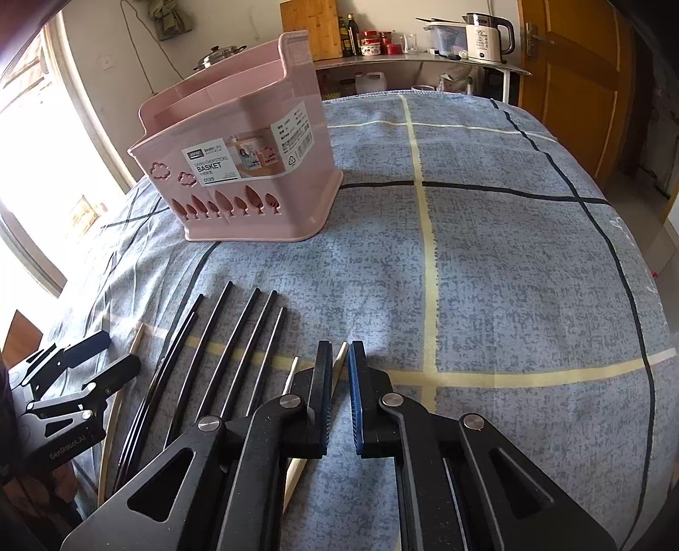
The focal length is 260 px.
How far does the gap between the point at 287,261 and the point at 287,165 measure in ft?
0.208

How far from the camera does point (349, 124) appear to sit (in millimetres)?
306

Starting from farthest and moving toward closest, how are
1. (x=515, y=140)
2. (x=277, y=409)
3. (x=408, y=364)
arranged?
(x=515, y=140) > (x=408, y=364) > (x=277, y=409)

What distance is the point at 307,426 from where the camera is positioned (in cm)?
7.1

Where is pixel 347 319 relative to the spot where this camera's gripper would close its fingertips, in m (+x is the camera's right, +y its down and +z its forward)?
(0.004, -0.018, 0.010)

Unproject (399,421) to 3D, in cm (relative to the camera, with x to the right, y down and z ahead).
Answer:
(1.9, 4.2, 7.1)

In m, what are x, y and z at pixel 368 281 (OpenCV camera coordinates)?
(0.018, -0.002, 0.151)

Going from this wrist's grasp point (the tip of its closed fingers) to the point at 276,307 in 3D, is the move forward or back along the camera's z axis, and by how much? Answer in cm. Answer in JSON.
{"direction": "forward", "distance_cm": 2.6}

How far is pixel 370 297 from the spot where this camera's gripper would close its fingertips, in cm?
3.7

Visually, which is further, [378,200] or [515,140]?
[515,140]

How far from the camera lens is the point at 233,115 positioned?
11.2 cm

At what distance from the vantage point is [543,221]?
0.150 metres

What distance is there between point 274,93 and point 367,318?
0.435 ft

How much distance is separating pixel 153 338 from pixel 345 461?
16.0 cm

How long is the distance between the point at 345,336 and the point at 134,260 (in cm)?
24.9

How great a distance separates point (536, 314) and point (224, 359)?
180 mm

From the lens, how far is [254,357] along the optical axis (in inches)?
5.41

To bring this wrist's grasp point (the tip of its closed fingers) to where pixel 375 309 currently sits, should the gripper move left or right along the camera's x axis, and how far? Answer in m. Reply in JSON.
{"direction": "right", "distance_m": 0.019}

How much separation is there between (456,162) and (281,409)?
242 millimetres

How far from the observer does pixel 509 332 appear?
0.113 m

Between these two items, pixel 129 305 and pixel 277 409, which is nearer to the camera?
pixel 277 409

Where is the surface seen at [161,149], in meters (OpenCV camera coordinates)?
(-0.126, -0.097, 0.136)

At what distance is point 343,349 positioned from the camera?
0.423 feet

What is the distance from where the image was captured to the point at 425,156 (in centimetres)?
22.1

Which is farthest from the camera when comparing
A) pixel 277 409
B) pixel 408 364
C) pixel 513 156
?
pixel 513 156

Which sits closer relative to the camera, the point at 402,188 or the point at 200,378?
the point at 200,378

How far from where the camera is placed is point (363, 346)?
0.116 m
